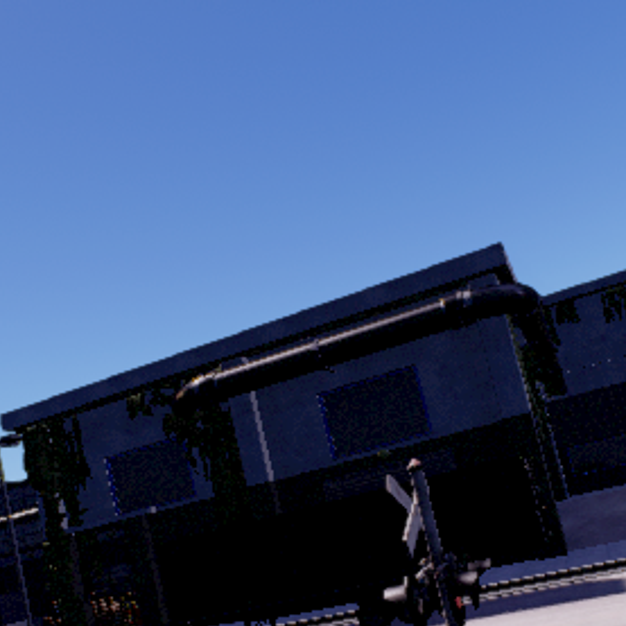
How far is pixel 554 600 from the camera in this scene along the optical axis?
1604cm

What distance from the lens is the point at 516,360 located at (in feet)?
81.0

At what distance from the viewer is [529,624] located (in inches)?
542

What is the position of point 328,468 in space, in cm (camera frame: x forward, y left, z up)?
(2679, -63, -604)

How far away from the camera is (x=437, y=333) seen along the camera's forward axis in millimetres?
25265

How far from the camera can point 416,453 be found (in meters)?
25.7

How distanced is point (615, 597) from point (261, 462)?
15366 mm

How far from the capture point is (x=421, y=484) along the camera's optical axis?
4.98m

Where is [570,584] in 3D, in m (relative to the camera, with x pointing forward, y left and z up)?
(17.90, -6.86, -7.21)

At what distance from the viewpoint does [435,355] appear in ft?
86.1

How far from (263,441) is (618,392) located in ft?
63.9

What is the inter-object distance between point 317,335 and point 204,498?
797 centimetres

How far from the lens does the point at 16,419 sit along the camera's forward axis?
102 ft

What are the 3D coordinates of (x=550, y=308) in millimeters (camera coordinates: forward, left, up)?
(54340, -17694, -112)

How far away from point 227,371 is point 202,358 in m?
1.50

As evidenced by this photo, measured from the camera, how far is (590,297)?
53435mm

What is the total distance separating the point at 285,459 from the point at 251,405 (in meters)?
2.48
